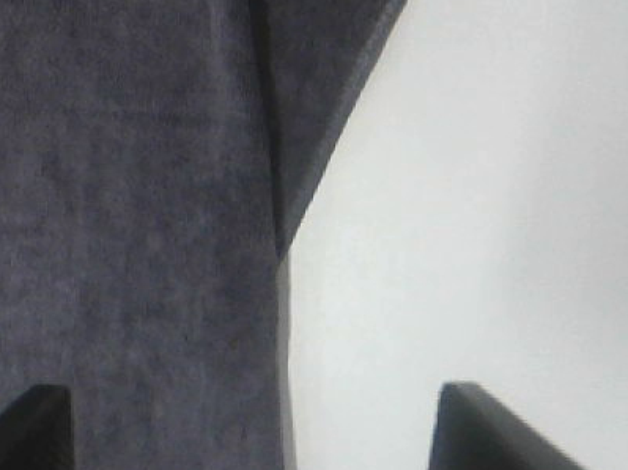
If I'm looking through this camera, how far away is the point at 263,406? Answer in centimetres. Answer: Roughly 32 cm.
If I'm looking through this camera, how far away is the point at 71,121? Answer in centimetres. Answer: Roughly 33 cm.
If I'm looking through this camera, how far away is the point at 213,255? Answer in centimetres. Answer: Roughly 32 cm.
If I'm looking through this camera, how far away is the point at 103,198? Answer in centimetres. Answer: Roughly 33 cm.
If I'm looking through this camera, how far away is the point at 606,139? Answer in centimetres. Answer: Roughly 27 cm.
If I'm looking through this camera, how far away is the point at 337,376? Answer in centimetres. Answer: Roughly 31 cm.
